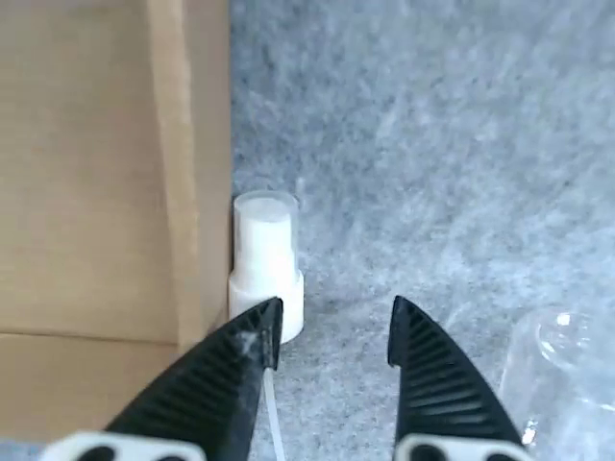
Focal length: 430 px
The camera is separated from the surface at 159,152 by 118 millimetres.
The depth of the uncapped bottle seen at 562,351 is 145 millimetres.
The extra depth of the surface at 63,361 over the surface at 499,180 is 23 millimetres.
The picture puts the surface at 299,210 at a depth of 124 millimetres.
